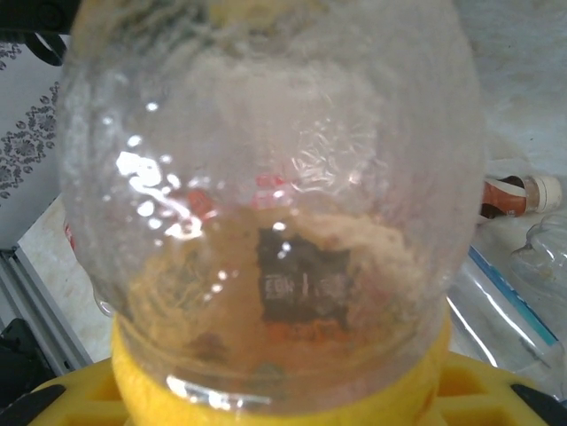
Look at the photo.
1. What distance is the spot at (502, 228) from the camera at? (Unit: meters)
around 0.32 m
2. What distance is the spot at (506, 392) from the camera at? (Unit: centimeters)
around 6 cm
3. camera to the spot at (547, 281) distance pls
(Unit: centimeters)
around 28 cm
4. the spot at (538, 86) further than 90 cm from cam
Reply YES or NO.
NO
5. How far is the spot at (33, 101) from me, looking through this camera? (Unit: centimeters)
around 60 cm
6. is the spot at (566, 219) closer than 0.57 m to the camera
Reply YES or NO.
YES
